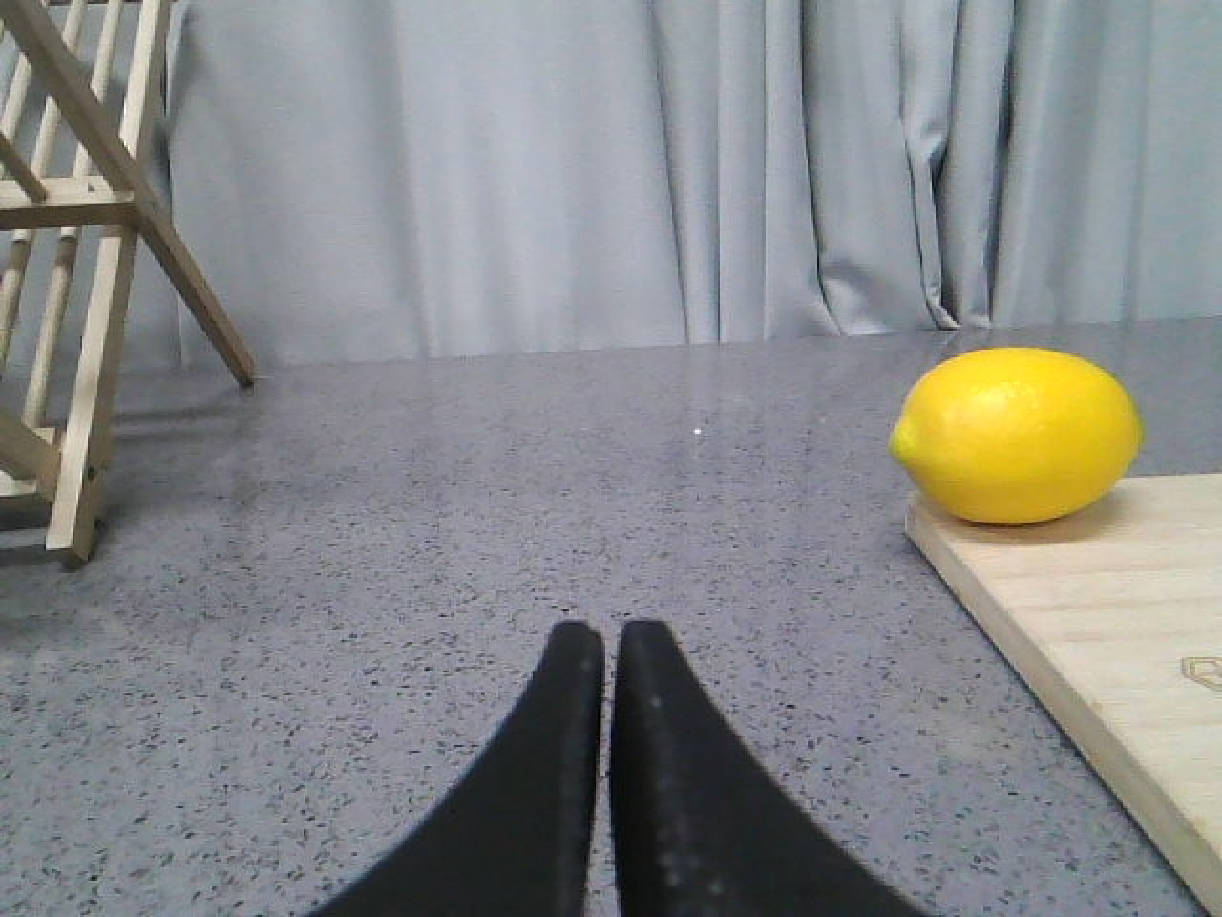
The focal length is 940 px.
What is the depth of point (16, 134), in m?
0.510
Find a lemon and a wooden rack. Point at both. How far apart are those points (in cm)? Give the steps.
Lemon: pixel (1016, 432), depth ≈ 31.7 cm
Wooden rack: pixel (77, 251), depth ≈ 47.1 cm
Gap across the image ≈ 41.0 cm
Depth gap = 47.1 - 31.7 = 15.4 cm
Distance = √(gap across the image² + depth gap²) = √(41.0² + 15.4²) = 43.8 cm
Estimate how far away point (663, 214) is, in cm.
68.7
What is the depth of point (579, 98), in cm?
64.9
